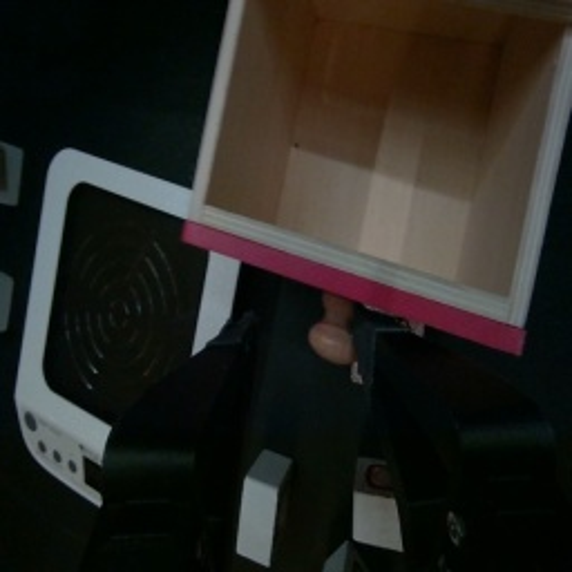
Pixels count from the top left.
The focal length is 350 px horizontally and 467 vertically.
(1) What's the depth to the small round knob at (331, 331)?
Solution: Around 5.9 in.
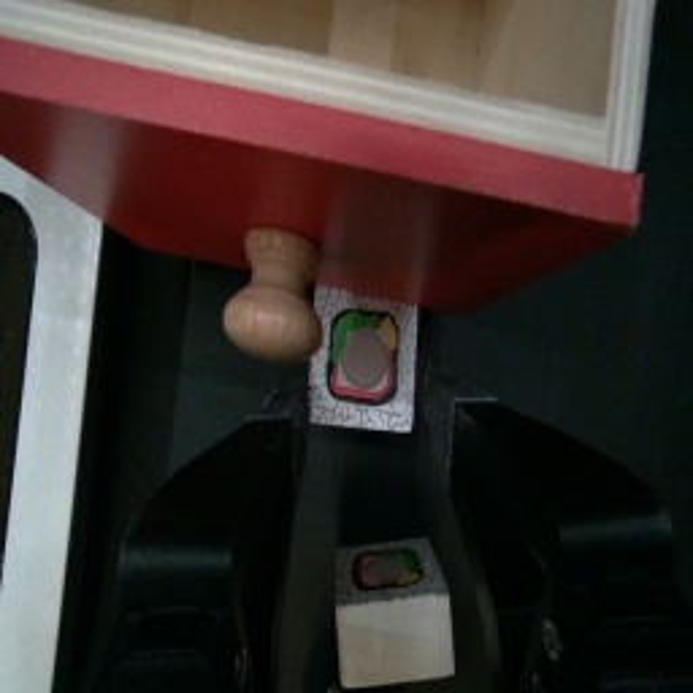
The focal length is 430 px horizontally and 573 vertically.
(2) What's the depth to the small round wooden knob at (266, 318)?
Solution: Around 3.7 in.
